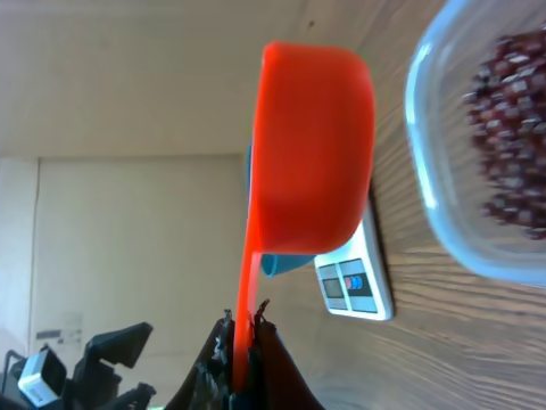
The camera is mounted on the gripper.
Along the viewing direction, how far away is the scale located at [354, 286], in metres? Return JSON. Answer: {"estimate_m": 0.40}
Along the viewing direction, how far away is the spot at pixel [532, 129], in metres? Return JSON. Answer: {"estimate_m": 0.16}
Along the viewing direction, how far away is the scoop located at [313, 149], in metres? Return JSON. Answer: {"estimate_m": 0.09}
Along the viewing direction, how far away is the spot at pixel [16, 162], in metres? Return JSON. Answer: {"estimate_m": 1.08}
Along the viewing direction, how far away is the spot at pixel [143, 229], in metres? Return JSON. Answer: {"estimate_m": 1.15}
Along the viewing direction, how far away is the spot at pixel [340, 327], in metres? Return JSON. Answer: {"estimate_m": 0.50}
